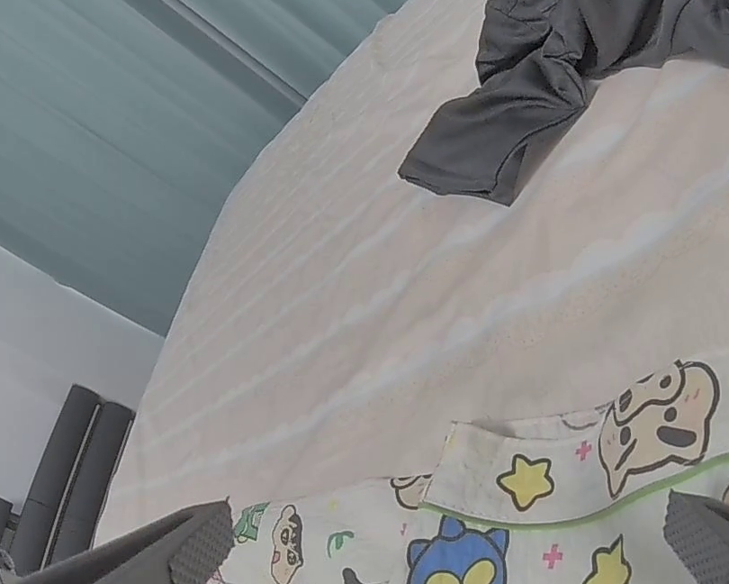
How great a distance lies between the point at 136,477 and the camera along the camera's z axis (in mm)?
725

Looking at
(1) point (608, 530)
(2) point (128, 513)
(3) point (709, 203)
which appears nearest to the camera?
(1) point (608, 530)

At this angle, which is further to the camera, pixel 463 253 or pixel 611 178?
pixel 463 253

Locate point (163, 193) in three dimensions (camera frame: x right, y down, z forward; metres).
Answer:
(-0.850, -0.403, 1.880)

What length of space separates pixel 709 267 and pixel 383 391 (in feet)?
0.641

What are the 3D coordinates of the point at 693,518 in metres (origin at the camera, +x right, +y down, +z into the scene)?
(0.064, 0.047, 0.073)

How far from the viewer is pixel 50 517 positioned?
1756 mm

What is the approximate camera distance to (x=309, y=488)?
30.3cm

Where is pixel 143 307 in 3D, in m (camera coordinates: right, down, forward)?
(-1.192, 0.088, 2.427)

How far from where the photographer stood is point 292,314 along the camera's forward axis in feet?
1.615

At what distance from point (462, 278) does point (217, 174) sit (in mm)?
1705

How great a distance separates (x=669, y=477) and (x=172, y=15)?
171.3cm

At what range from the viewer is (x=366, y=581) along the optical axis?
20.7 centimetres

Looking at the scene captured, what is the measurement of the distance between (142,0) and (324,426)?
158.7 centimetres

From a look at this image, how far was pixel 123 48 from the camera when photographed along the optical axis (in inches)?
56.22

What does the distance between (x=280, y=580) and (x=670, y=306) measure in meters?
0.266

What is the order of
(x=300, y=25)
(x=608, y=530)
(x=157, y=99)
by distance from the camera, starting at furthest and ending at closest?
(x=157, y=99) → (x=300, y=25) → (x=608, y=530)

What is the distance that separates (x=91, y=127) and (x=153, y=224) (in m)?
0.505

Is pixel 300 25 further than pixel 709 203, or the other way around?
pixel 300 25

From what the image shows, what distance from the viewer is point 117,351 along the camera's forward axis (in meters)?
2.374

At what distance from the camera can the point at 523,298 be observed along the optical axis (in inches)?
8.89

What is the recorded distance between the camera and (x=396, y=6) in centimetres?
127.8
